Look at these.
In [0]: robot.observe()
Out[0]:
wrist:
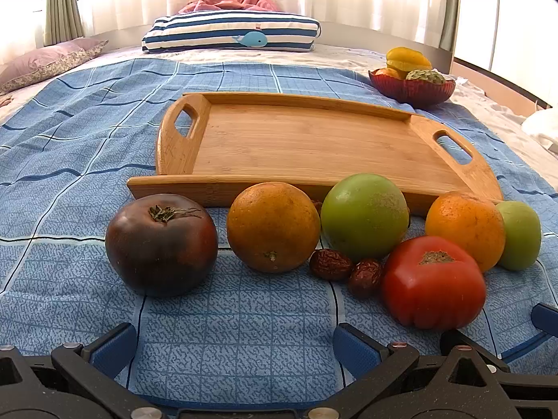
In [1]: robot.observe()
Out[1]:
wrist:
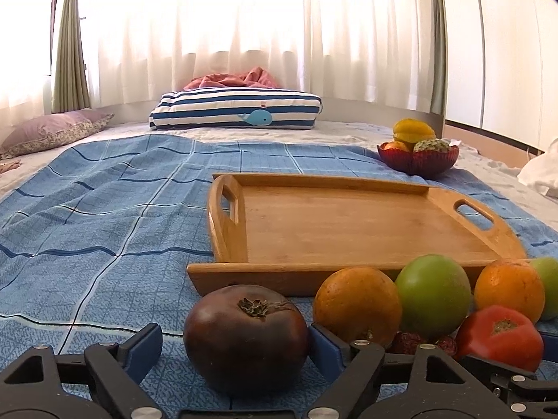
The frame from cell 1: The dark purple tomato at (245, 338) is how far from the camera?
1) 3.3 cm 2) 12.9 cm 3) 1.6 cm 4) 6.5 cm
2)

